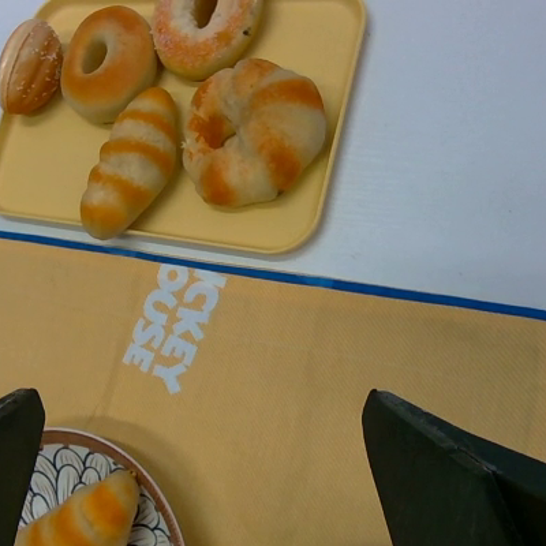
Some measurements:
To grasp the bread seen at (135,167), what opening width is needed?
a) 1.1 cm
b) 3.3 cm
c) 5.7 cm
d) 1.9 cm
c
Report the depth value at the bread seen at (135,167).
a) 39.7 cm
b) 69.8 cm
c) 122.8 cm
a
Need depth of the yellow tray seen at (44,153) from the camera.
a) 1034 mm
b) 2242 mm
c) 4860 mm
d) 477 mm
d
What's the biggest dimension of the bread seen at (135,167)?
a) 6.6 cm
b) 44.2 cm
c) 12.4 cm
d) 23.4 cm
c
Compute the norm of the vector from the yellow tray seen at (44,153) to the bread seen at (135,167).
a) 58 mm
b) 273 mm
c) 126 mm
c
